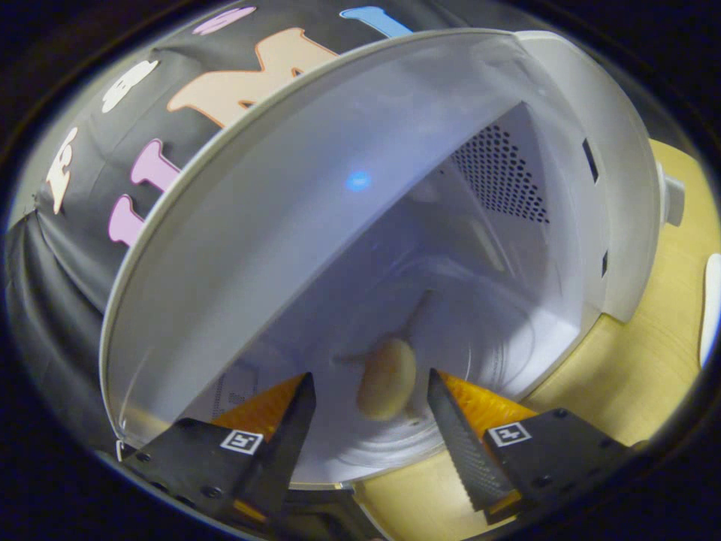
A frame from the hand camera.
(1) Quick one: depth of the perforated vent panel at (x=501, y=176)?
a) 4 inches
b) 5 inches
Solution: a
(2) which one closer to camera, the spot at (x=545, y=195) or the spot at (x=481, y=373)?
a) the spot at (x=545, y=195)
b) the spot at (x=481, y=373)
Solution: a
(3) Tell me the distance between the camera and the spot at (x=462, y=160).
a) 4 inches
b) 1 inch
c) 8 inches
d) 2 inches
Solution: a
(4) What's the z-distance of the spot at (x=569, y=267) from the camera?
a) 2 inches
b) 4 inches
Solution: b
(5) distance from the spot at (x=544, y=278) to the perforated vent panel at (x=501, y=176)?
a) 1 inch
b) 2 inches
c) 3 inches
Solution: c
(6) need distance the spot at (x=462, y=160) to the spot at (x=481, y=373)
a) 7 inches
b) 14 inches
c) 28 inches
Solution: a
